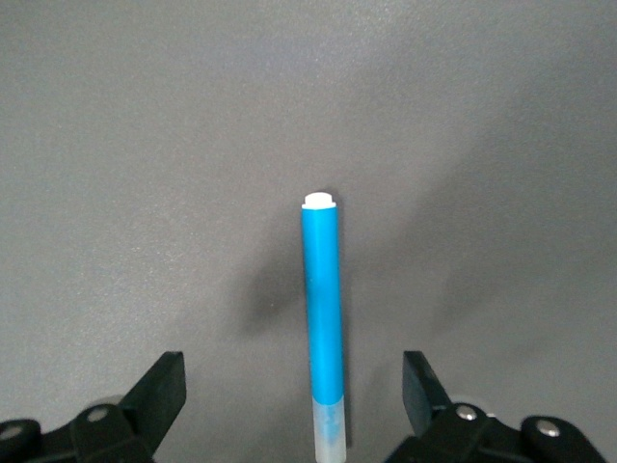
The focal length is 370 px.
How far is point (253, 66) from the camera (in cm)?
16.5
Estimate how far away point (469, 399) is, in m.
0.187
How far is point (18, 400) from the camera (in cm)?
19.0
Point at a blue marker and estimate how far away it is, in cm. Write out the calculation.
Position in the image: (320, 224)
Edges: (308, 328), (341, 327)
Size in the image = sqrt((341 - 308)**2 + (328 - 327)**2) = 33 px
True size ~ 1.5 cm
Distance from the camera = focal length * true size / size in the image = 370 * 1.5 / 33 = 16.8 cm
